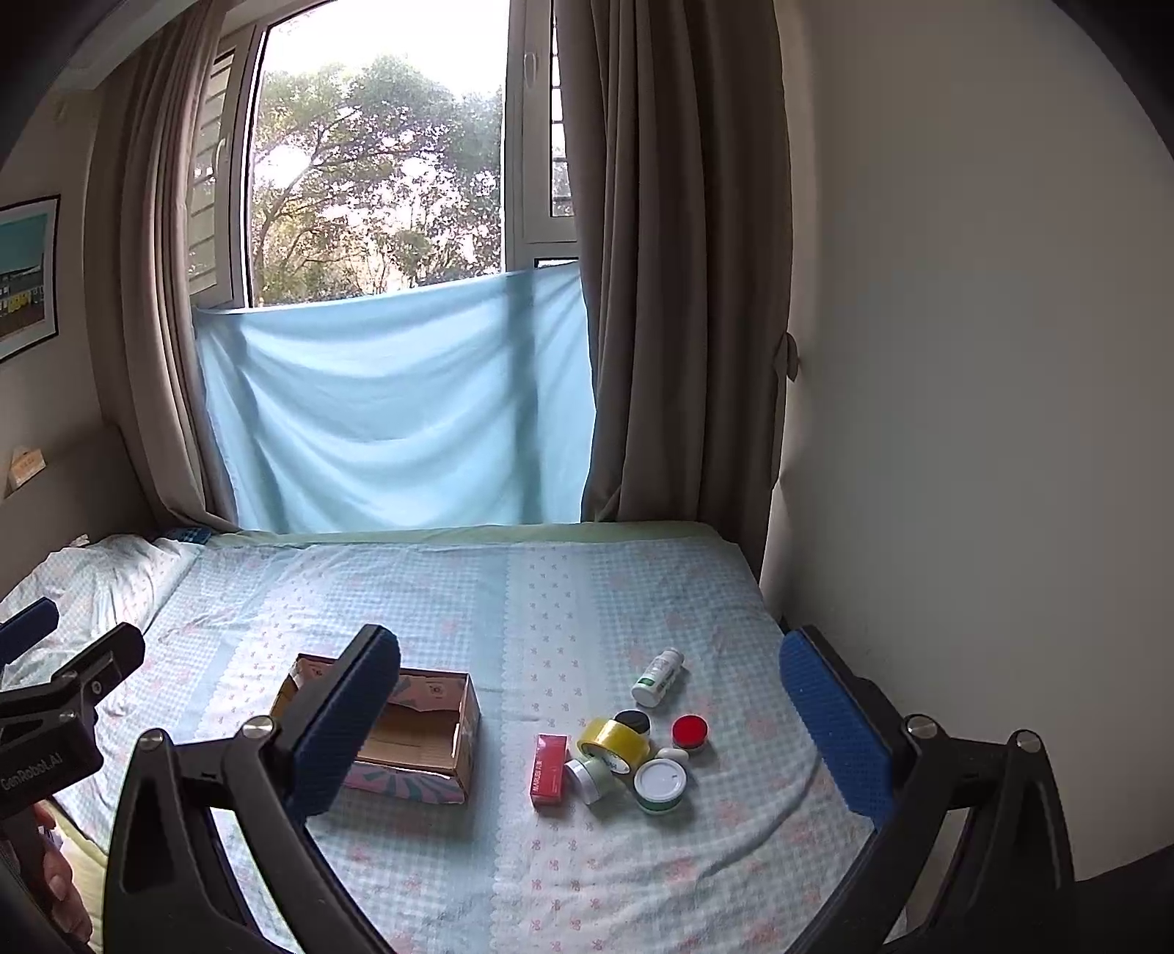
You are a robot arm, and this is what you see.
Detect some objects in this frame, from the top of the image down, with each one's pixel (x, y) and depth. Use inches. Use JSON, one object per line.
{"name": "gray curtain", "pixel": [765, 254], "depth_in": 33.6}
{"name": "light blue cloth", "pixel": [469, 402], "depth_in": 47.5}
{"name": "light blue cloth", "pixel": [549, 637], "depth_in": 32.2}
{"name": "white plastic bottle", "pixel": [650, 689], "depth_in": 26.0}
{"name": "black round lid", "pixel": [636, 720], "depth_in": 23.8}
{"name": "red round lid", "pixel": [690, 732], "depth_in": 23.2}
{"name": "open cardboard box", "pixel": [421, 746], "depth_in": 23.5}
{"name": "yellow tape roll", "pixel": [621, 748], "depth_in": 20.9}
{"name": "red small box", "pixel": [551, 752], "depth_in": 22.5}

